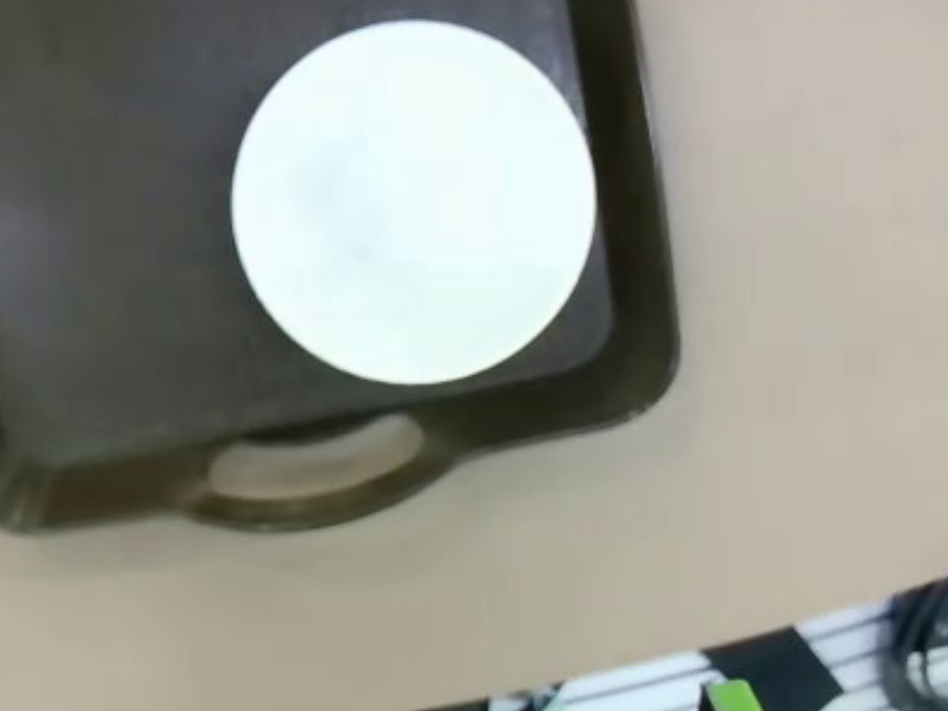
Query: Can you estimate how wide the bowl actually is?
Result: Approximately 11.4 centimeters.
